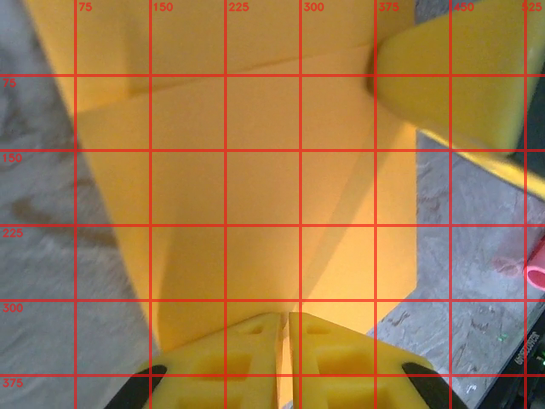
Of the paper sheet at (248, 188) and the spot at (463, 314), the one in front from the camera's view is the paper sheet at (248, 188).
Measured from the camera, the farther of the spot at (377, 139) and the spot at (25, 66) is the spot at (377, 139).
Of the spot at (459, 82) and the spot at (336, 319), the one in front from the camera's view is the spot at (459, 82).
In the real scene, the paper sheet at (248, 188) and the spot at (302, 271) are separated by 31 mm, point to point.
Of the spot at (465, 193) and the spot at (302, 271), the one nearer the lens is the spot at (302, 271).
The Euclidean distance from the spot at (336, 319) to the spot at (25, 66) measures 99 mm.
